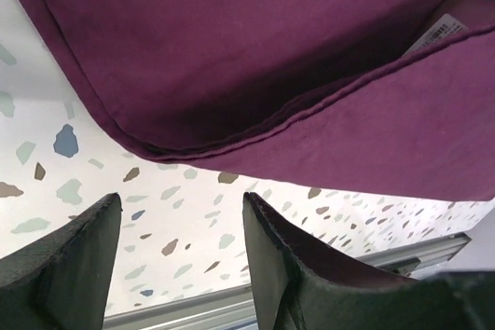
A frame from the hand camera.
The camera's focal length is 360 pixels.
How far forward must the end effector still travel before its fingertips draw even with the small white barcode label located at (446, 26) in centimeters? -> Only counting the approach direction, the small white barcode label located at (446, 26) is forward of the fingertip plane by 13.1cm.
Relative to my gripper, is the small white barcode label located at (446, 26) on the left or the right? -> To reach the small white barcode label located at (446, 26), the hand has to go right.
